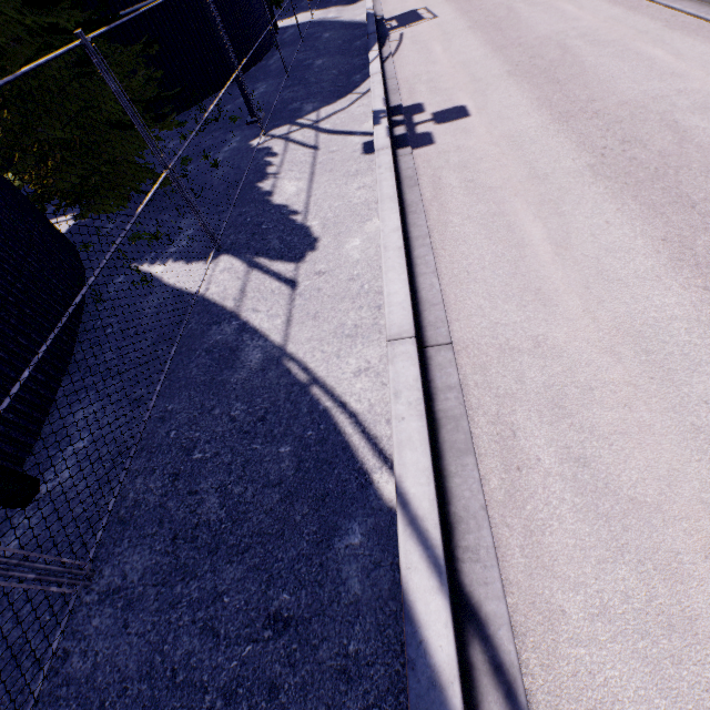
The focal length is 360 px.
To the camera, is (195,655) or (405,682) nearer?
(405,682)

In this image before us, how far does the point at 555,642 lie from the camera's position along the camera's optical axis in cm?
245

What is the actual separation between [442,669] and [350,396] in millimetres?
2621

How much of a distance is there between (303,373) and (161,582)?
8.59 ft

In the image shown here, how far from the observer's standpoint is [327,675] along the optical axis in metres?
2.79

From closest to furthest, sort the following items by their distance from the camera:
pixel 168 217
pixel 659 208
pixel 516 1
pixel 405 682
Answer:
pixel 405 682, pixel 659 208, pixel 168 217, pixel 516 1

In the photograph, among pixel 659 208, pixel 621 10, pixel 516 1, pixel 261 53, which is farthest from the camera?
pixel 261 53

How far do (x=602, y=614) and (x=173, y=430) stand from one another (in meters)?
4.41

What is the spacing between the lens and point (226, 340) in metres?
5.19

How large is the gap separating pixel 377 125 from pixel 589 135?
4175mm

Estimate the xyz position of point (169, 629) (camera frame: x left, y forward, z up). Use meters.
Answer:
(1.57, 3.01, -2.33)

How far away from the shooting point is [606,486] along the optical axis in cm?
293

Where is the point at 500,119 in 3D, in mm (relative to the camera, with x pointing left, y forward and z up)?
(-2983, 7258, 4820)

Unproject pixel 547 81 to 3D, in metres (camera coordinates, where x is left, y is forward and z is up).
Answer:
(-4.22, 7.78, 5.99)

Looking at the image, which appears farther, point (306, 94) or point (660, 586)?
point (306, 94)

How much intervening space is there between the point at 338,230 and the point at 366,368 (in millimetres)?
3308

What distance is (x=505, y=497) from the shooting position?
121 inches

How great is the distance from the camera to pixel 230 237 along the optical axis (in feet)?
22.4

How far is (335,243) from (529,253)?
322 centimetres

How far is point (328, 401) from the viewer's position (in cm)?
437

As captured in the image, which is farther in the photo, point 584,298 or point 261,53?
point 261,53

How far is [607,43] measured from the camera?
819 centimetres

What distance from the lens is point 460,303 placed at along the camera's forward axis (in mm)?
4527
